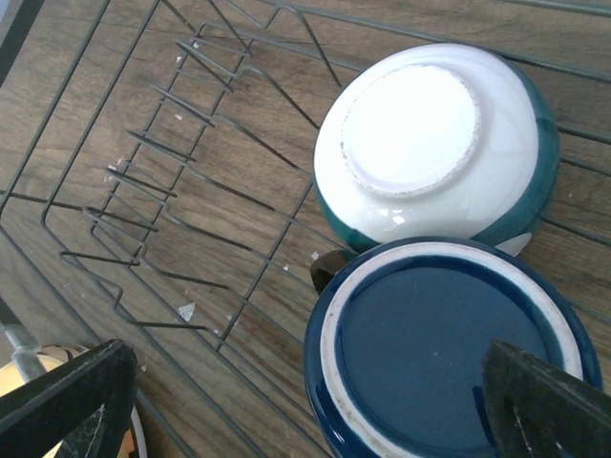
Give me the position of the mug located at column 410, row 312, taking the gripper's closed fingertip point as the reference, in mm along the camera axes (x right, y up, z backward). (32, 8, -22)
